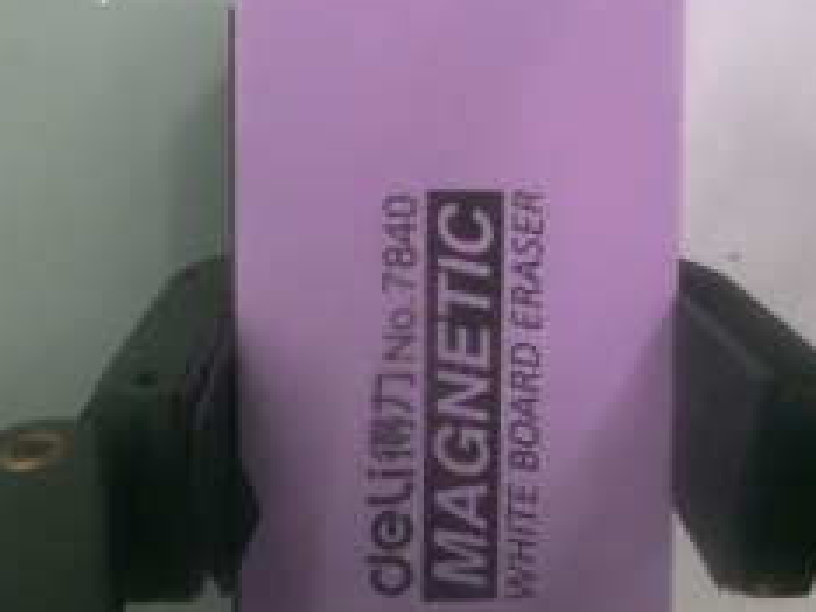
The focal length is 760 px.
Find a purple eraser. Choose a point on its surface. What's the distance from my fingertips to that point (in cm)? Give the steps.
Where the fingertips would meet: pixel (432, 313), depth ≈ 11.4 cm
Purple eraser: pixel (457, 138), depth ≈ 8.5 cm
Ahead = object depth - fingertip depth = 8.5 - 11.4 = -2.9 cm
Right of the fingertips ≈ 0.0 cm
Down from the fingertips ≈ -2.1 cm
Distance = √(ahead² + right² + down²) = √((-2.9)² + 0.0² + (-2.1)²) = 3.6 cm
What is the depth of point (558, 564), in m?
0.087
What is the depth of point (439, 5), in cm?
8.4
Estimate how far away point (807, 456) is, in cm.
7.1
